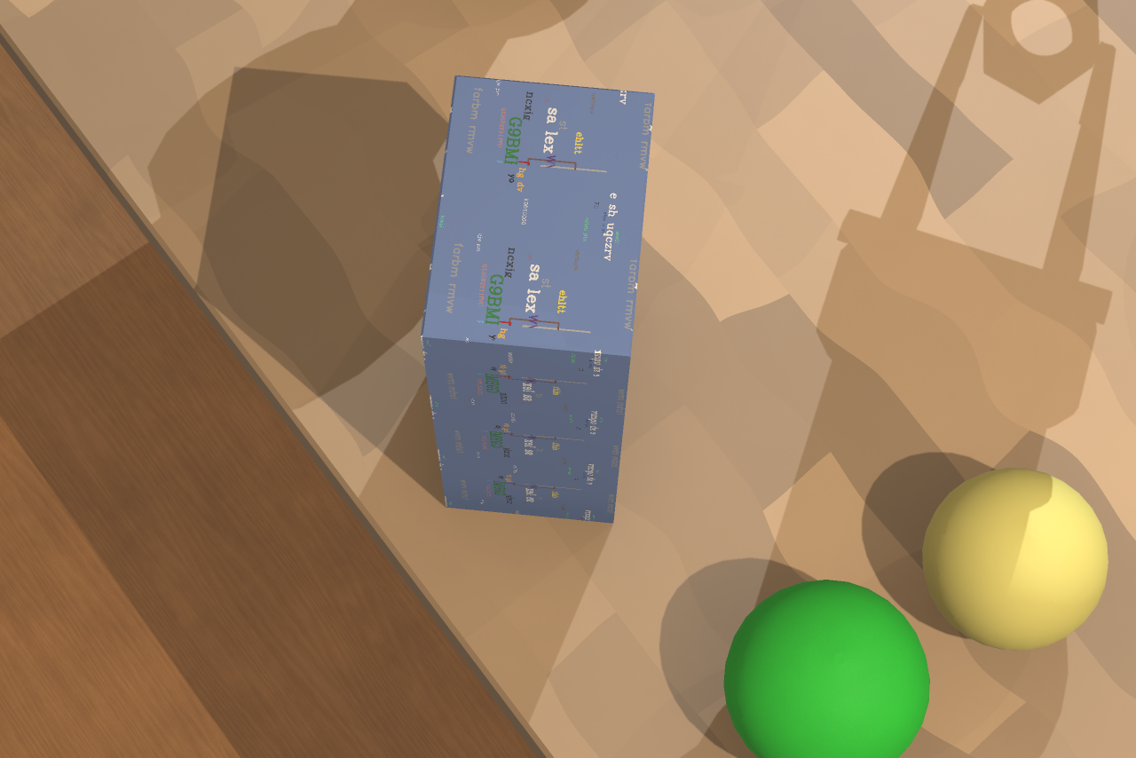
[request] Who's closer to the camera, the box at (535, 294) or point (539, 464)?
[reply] box at (535, 294)
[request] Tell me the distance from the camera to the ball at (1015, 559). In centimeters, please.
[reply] 73.4
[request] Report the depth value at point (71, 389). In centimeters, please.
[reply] 148.2
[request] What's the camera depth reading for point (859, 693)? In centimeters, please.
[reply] 71.0
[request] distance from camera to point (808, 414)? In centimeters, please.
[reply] 82.1
